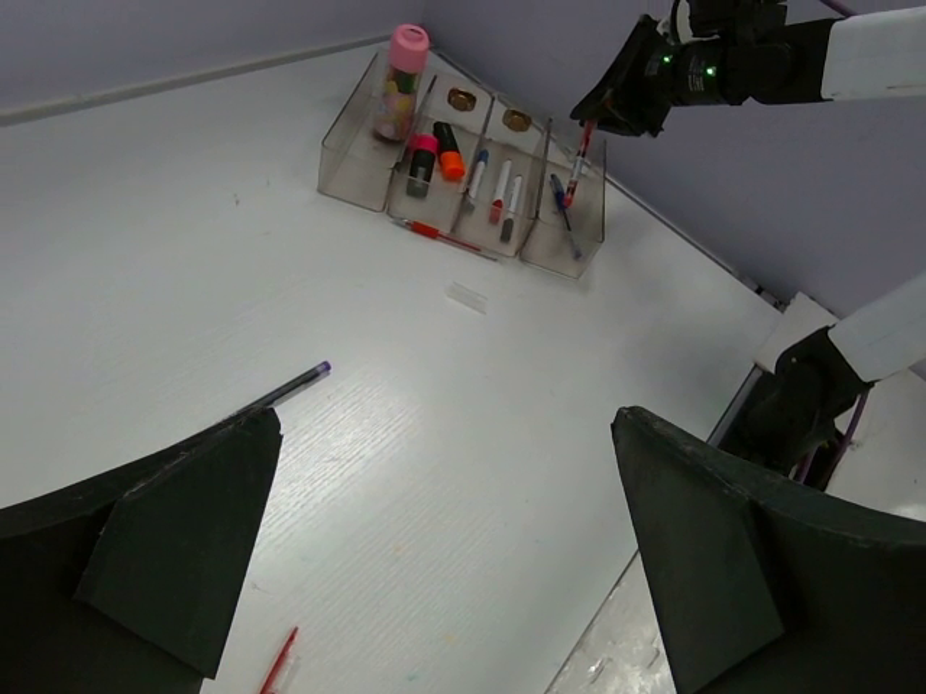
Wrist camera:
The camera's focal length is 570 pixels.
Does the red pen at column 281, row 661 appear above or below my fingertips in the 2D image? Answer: below
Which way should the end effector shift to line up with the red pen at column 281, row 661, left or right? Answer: left
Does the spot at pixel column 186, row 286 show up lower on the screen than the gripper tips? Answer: no
